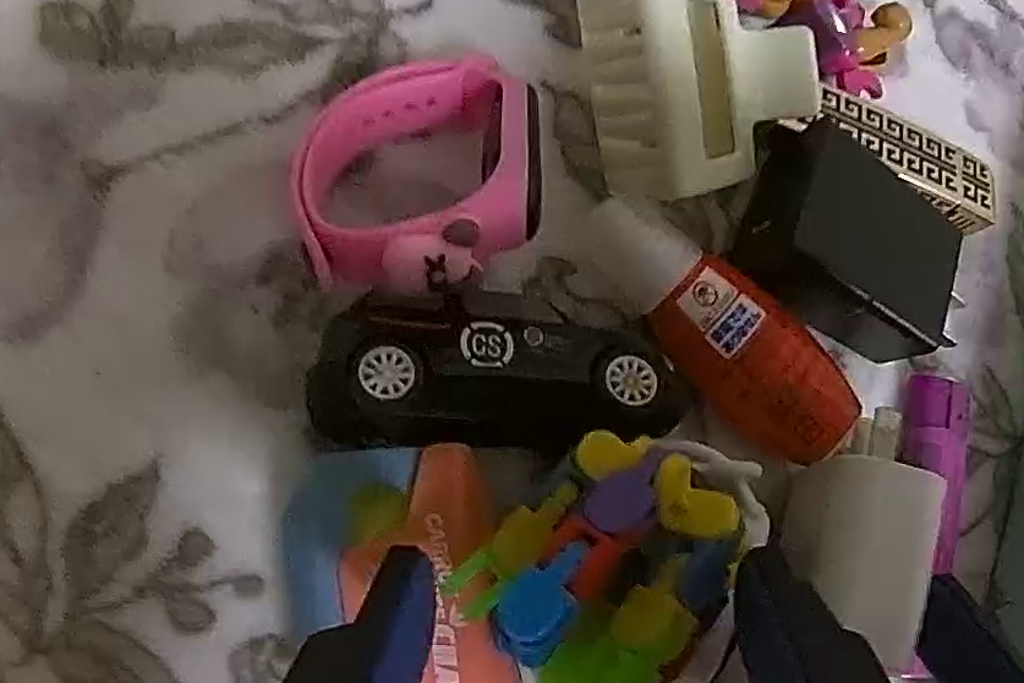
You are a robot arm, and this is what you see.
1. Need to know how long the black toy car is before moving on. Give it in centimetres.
Taking its longest dimension, the black toy car measures about 6.7 cm.
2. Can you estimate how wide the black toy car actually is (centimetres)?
In reality, the black toy car is 2.9 cm wide.
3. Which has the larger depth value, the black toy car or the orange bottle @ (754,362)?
When the black toy car and the orange bottle @ (754,362) are compared by camera distance, the farther is the orange bottle.
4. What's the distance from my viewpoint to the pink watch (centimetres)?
The range from the camera to the pink watch is 15.7 cm.
